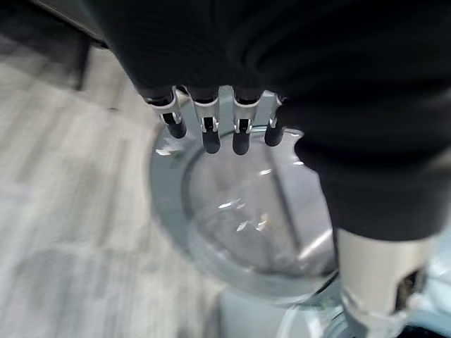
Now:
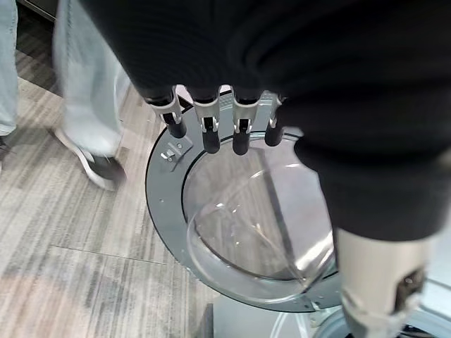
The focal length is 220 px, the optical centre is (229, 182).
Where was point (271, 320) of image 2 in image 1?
[279, 317]
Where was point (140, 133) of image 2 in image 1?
[143, 123]
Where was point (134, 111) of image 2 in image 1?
[136, 100]
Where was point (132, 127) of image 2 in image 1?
[134, 117]
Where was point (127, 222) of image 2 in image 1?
[132, 215]
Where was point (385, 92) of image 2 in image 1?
on the gripper
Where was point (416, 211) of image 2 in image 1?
on the gripper
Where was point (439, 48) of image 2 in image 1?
on the gripper
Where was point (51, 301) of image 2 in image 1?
[59, 296]
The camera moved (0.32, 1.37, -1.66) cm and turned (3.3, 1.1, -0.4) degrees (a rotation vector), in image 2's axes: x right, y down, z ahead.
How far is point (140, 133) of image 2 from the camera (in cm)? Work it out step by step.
Match in image 1: (143, 123)
Lens distortion: small
Without the rotation = (143, 123) rotated by (-3.3, -1.1, 0.4) degrees = (140, 135)
Parallax in y = 135 - 133 = 2 px, too small to triangulate
Estimated depth: about 90.3 cm
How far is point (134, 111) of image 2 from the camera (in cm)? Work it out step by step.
Match in image 1: (136, 100)
Lens distortion: small
Without the rotation = (136, 100) rotated by (-3.3, -1.1, 0.4) degrees = (133, 113)
Parallax in y = 113 - 111 = 2 px, too small to triangulate
Estimated depth: about 95.3 cm
